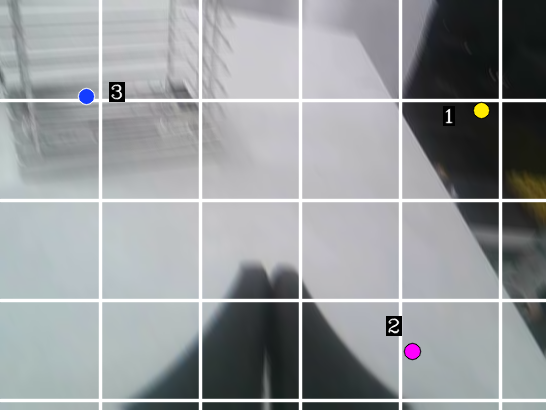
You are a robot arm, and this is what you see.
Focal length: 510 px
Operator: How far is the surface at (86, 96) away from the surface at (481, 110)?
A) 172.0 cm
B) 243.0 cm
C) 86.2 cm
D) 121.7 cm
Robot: A
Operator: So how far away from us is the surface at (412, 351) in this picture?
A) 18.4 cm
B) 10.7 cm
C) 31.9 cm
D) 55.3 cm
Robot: C
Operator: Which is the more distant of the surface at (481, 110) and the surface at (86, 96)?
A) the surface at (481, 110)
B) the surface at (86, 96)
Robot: A
